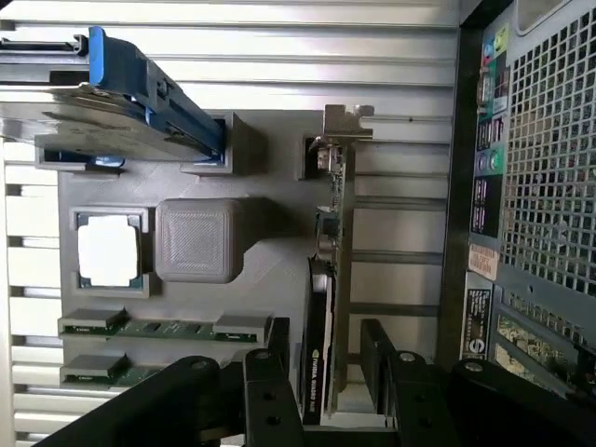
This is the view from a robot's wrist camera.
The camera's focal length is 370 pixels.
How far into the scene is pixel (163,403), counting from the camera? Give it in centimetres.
around 8.4cm
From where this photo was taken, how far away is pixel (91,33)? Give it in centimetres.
around 9.9cm
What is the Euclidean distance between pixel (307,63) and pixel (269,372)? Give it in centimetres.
around 22.6cm
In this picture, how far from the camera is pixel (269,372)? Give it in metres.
around 0.097m
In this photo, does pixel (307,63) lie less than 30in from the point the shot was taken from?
yep
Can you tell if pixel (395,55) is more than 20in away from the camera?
nope
